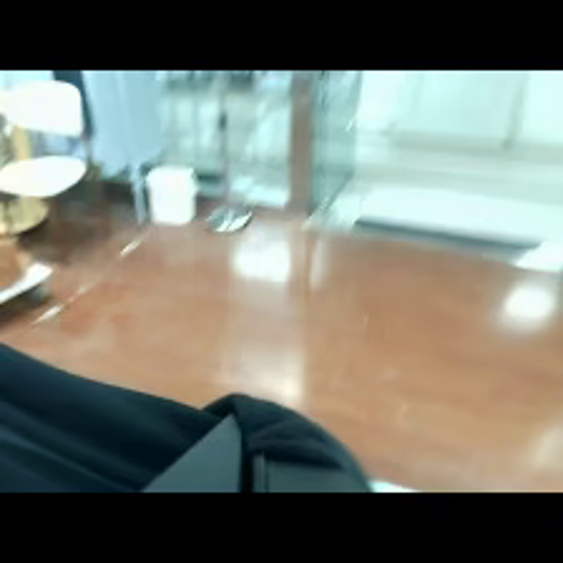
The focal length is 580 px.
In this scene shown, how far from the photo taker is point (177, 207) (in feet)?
5.330

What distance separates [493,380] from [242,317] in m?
0.504

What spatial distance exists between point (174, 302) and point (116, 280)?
17.5 cm

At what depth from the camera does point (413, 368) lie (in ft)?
3.553

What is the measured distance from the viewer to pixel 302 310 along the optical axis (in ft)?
4.075

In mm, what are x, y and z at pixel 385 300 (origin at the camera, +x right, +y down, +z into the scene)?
(310, -27, 1263)

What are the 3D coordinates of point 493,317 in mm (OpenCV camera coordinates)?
(521, 11, 1204)

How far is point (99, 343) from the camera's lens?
1176mm

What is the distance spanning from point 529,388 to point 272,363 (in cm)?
46.3

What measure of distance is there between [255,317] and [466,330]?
43.2cm

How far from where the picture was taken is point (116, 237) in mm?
1519

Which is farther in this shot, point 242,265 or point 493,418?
point 242,265

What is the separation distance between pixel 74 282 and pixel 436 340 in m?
0.818

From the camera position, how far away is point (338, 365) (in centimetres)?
109.7

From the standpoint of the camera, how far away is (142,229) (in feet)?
5.082

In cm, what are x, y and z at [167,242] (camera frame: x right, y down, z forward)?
(-20.0, -18.2, 149.2)

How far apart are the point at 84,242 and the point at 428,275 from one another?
868 millimetres

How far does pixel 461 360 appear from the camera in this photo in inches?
43.21

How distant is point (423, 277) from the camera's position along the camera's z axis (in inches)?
52.43
